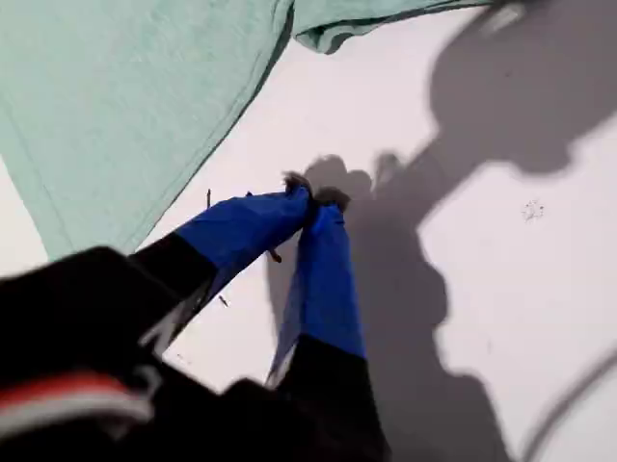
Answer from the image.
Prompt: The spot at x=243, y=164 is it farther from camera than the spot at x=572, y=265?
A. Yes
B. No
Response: A

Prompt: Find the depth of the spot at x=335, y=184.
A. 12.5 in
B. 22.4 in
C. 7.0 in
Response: C

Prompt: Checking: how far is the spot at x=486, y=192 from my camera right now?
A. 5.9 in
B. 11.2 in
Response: A

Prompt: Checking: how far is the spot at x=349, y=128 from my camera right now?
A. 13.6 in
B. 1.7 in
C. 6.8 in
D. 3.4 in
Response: C

